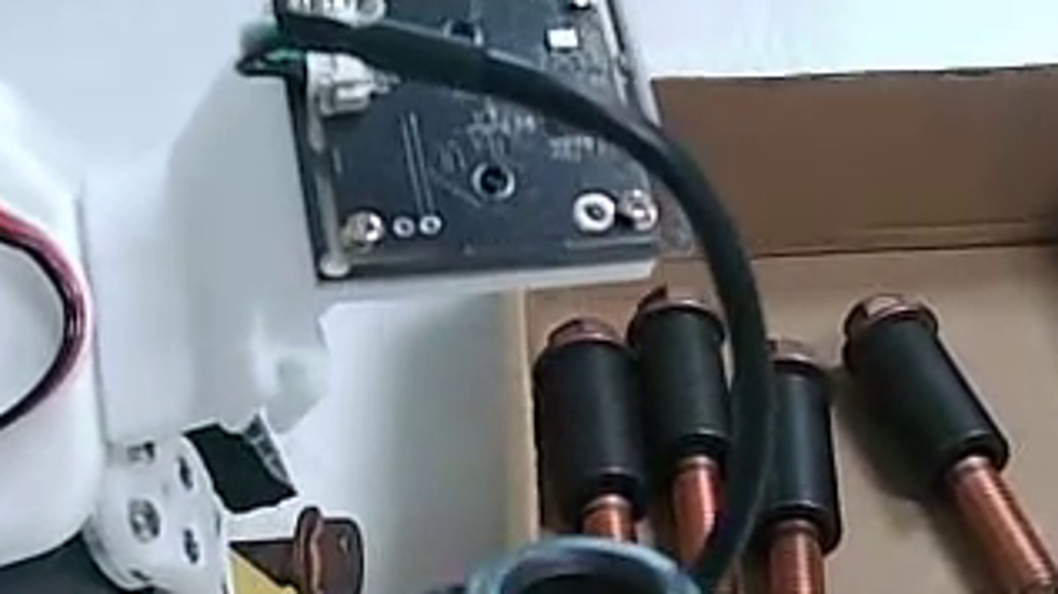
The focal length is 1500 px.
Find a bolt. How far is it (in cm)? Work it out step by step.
Position in the image: (906, 375)
Edges: (919, 473), (997, 427)
Size in pixels = √((997 - 919)² + (473 - 427)²) = 91 px
Real size ≈ 1.7 cm
Depth = focal length · real size / size in pixels = 1500 · 1.7 / 91 = 28.0 cm
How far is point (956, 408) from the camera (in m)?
0.285
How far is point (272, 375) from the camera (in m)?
0.166
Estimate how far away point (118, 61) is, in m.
0.406
